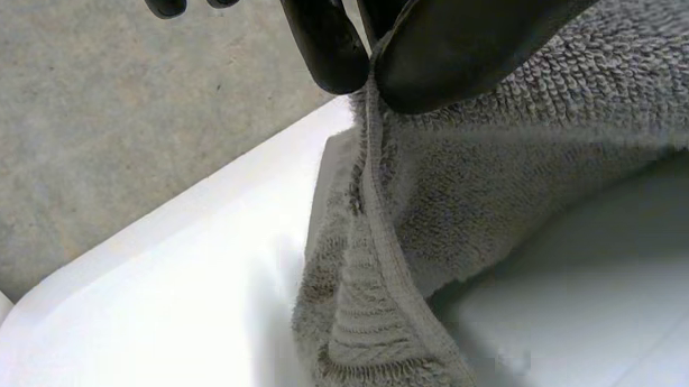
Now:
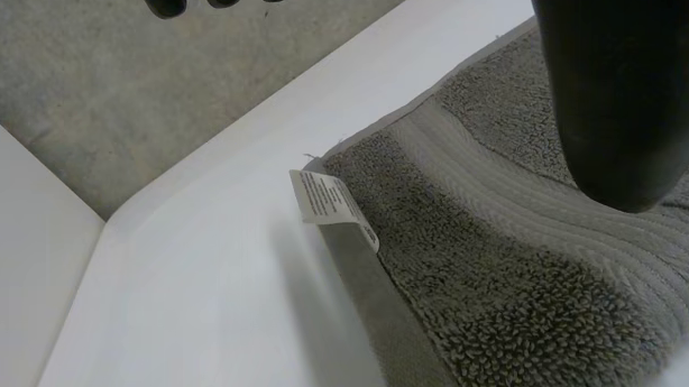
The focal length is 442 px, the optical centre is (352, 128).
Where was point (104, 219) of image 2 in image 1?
[13, 300]
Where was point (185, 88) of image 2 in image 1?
[125, 158]
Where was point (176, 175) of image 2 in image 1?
[102, 254]
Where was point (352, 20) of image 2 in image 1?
[308, 98]
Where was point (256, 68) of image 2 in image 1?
[204, 142]
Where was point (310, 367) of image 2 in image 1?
out of view
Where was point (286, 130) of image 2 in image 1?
[223, 215]
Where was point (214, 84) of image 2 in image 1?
[157, 156]
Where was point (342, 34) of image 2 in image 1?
[297, 111]
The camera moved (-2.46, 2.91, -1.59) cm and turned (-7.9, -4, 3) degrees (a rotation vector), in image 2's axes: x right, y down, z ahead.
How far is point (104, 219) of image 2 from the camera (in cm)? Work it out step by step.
Match in image 1: (13, 300)
Lens distortion: small
Corrected for the turn = (13, 300) rotated by (7.9, 4, -3) degrees = (80, 242)
Disparity in x = 80 − 104 = -24 px
Pixels from centre = 80 − 352 = -272 px
Depth = (focal length × move right − pixels from centre × move ahead) / disparity = (442 × (-2.46) − (-272) × (-1.59)) / (-24) = (-1087.32 − 432.48) / (-24) = -1519.8 / (-24) = 63.3 cm
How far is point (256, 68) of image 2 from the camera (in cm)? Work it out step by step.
Match in image 1: (204, 142)
Lens distortion: small
Corrected for the turn = (204, 142) rotated by (7.9, 4, -3) degrees = (236, 88)
Disparity in x = 236 − 256 = -20 px
Pixels from centre = 236 − 352 = -116 px
Depth = (focal length × move right − pixels from centre × move ahead) / disparity = (442 × (-2.46) − (-116) × (-1.59)) / (-20) = (-1087.32 − 184.44) / (-20) = -1271.76 / (-20) = 63.6 cm
